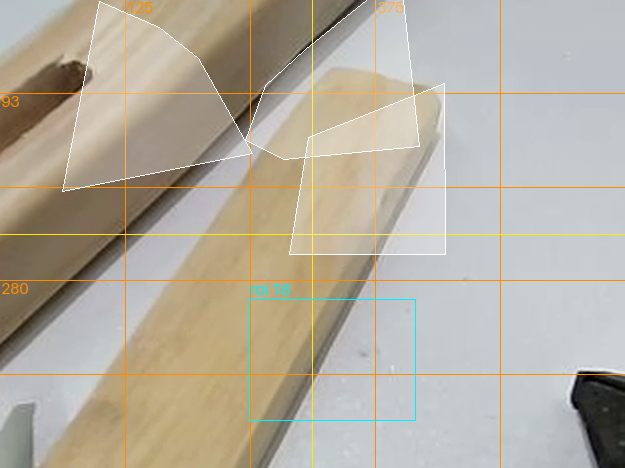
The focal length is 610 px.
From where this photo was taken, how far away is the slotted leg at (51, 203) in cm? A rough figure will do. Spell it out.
Eleven centimetres
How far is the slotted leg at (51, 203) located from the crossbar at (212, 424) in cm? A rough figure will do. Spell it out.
Five centimetres
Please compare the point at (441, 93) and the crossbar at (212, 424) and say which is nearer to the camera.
The crossbar at (212, 424)
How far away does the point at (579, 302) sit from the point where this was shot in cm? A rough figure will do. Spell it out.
Twelve centimetres
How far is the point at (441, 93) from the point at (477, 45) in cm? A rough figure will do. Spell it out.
Two centimetres
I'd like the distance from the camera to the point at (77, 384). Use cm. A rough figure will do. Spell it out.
Eleven centimetres
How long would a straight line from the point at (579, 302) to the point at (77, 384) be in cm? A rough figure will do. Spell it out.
Ten centimetres
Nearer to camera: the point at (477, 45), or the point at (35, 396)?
The point at (35, 396)
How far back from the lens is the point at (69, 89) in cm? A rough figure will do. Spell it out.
Thirteen centimetres
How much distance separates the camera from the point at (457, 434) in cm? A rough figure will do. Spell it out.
Ten centimetres
